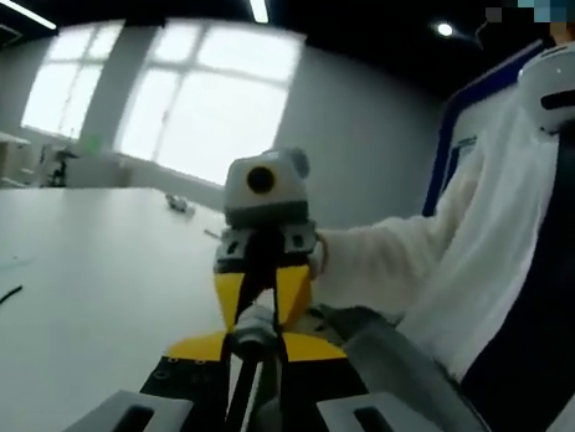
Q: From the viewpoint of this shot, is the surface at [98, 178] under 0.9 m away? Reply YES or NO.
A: NO
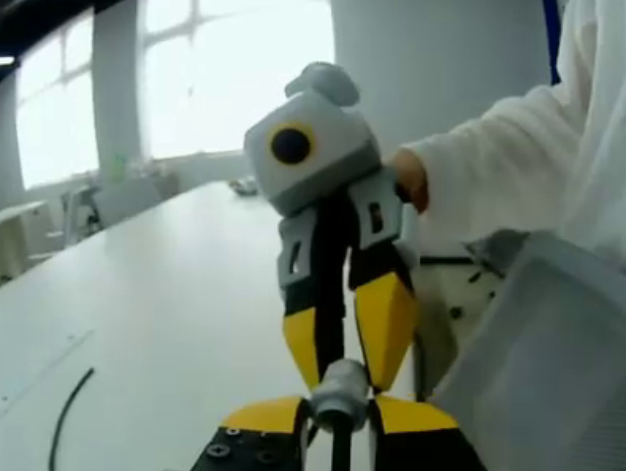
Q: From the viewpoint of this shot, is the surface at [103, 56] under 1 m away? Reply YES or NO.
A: NO
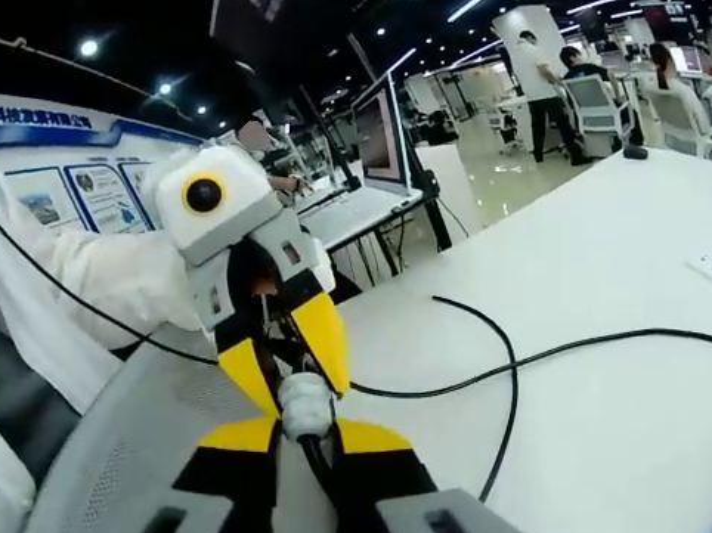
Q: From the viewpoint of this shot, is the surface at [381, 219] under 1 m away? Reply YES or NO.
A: YES
